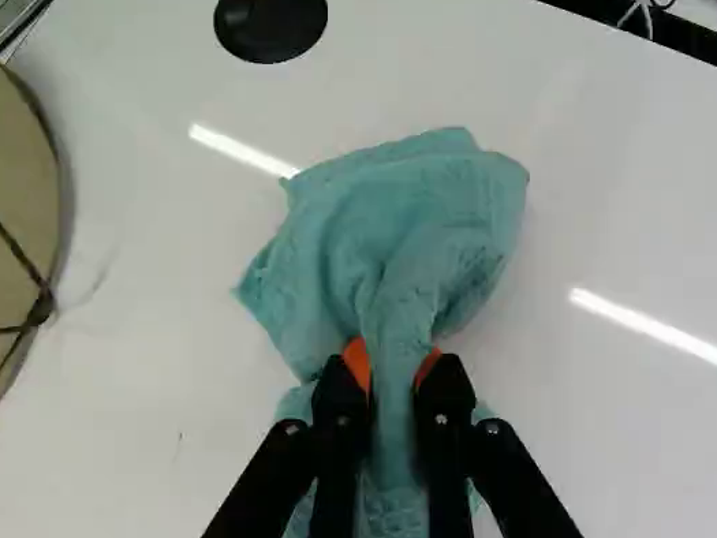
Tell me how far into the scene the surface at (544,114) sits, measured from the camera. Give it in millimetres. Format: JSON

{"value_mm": 233}

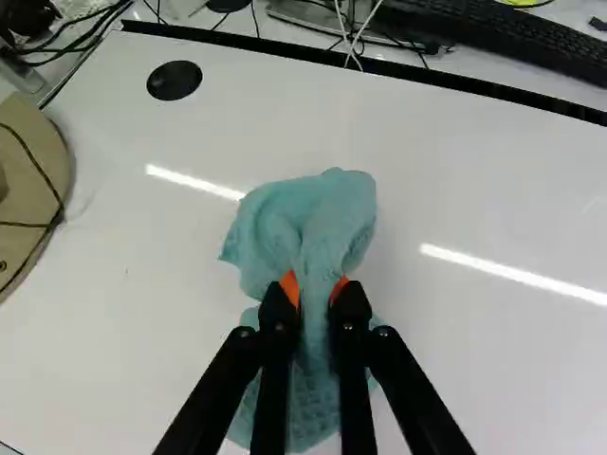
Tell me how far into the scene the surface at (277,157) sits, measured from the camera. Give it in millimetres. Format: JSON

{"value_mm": 315}

